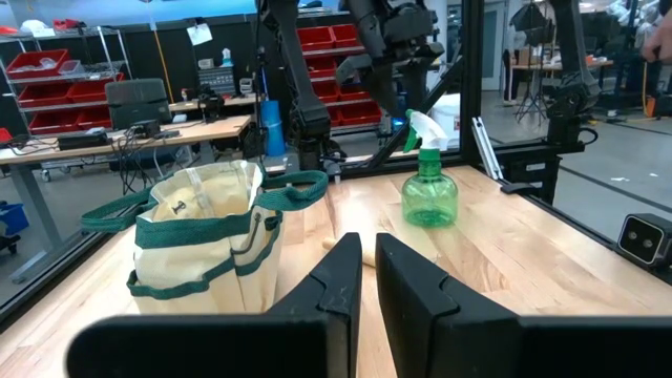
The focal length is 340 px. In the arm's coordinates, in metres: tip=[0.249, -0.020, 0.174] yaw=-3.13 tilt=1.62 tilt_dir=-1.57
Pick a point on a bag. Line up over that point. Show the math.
Bag: at (200, 231)
Where the gripper would land: below the picture
Offset right in the picture: about -0.118 m
Offset up in the picture: about 0.135 m
Picture right, in the arm's axes = (cos(yaw), sin(yaw)) = (cos(-3.13), sin(-3.13)) = (-1.000, -0.012)
Picture up, in the arm's axes = (-sin(yaw), cos(yaw)) = (0.012, -1.000)
Move = offset right * picture right + offset up * picture up = -0.118 * (-1.000, -0.012) + 0.135 * (0.012, -1.000) = (0.120, -0.134) m
Target = tip + move = (0.249, -0.020) + (0.120, -0.134) = (0.369, -0.154) m
Distance to move = sqrt(0.120^2 + (-0.134)^2) = 0.180 m
Lined up before the move (within 0.02 m)? 0.180 >= 0.02, so no
